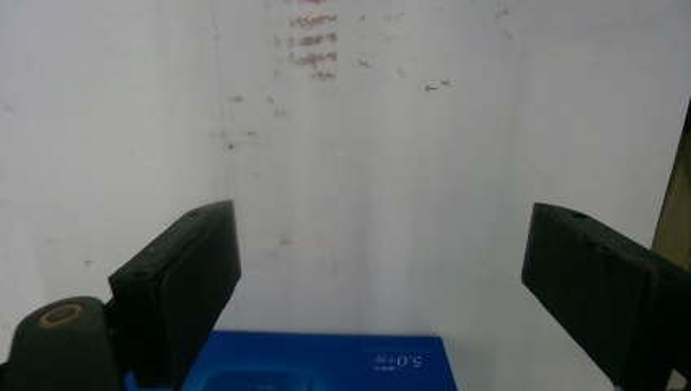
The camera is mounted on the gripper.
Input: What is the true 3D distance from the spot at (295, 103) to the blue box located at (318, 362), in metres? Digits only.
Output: 0.177
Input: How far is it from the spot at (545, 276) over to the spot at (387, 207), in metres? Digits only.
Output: 0.165
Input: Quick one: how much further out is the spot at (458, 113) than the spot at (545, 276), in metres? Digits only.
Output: 0.146
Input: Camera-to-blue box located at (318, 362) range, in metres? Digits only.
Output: 0.245
